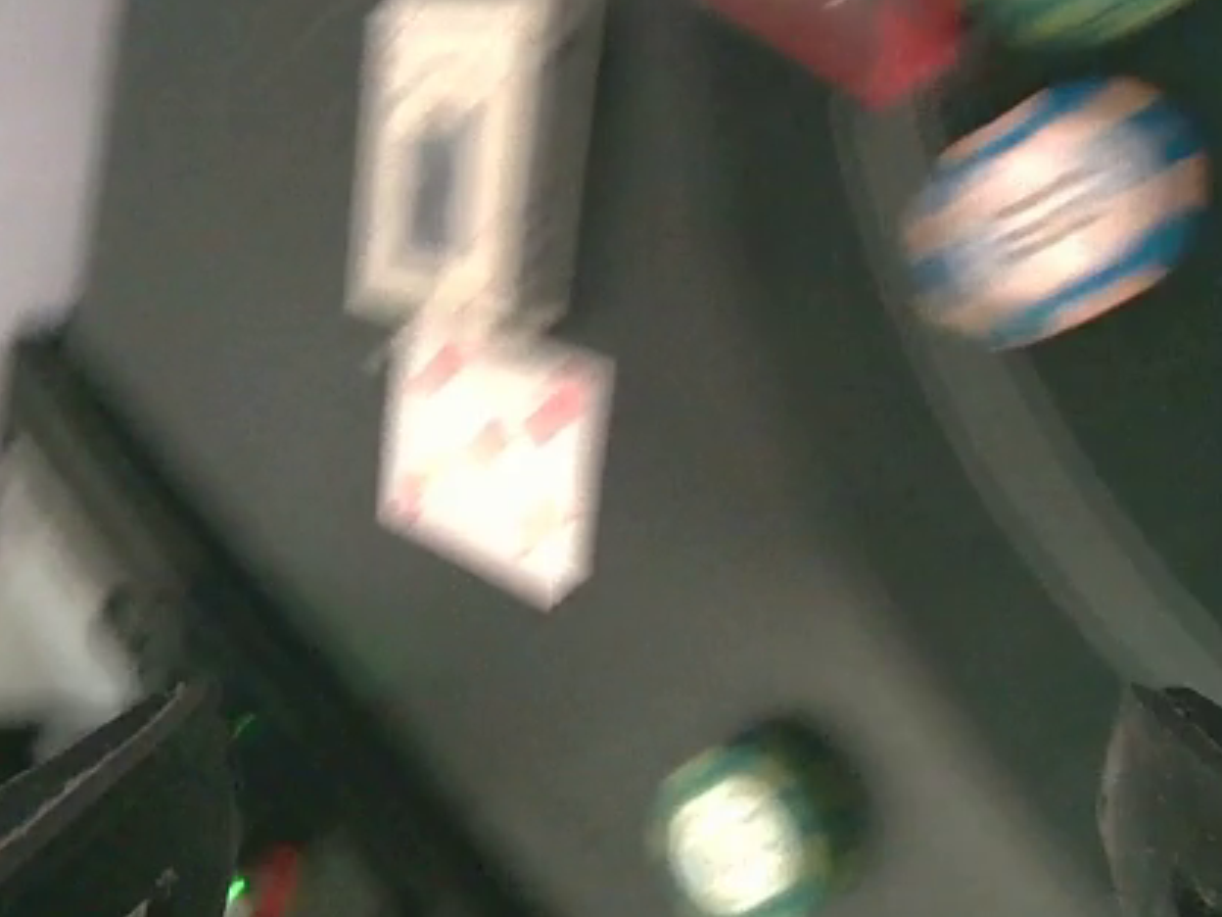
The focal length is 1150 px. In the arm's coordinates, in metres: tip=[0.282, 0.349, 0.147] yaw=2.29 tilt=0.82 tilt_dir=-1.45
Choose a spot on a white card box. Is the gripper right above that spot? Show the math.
White card box: pixel (483, 54)
Going straight down, the gripper lands at: (1202, 523)
Offset right in the image ≈ -0.171 m
Offset up in the image ≈ 0.105 m
Image right, in the arm's axes = (cos(yaw), sin(yaw)) = (cos(2.29), sin(2.29)) = (-0.659, 0.752)
Image up, in the arm's axes = (-sin(yaw), cos(yaw)) = (-0.752, -0.659)
Move = offset right × image right + offset up × image up = -0.171 × (-0.659, 0.752) + 0.105 × (-0.752, -0.659) = (0.034, -0.198) m
Goal = tip + move = (0.282, 0.349) + (0.034, -0.198) = (0.316, 0.151) m
Length of the move = √(0.034² + (-0.198)²) = 0.201 m
Lined up (within 0.02 m)? 0.201 ≥ 0.02, so no
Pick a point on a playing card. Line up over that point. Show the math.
Playing card: pixel (494, 427)
Going straight down, the gripper lands at: (1202, 523)
Offset right in the image ≈ -0.195 m
Offset up in the image ≈ 0.006 m
Image right, in the arm's axes = (cos(yaw), sin(yaw)) = (cos(2.29), sin(2.29)) = (-0.659, 0.752)
Image up, in the arm's axes = (-sin(yaw), cos(yaw)) = (-0.752, -0.659)
Move = offset right × image right + offset up × image up = -0.195 × (-0.659, 0.752) + 0.006 × (-0.752, -0.659) = (0.124, -0.151) m
Goal = tip + move = (0.282, 0.349) + (0.124, -0.151) = (0.406, 0.198) m
Length of the move = √(0.124² + (-0.151)²) = 0.195 m
Lined up already (within 0.02 m)? 0.195 ≥ 0.02, so no
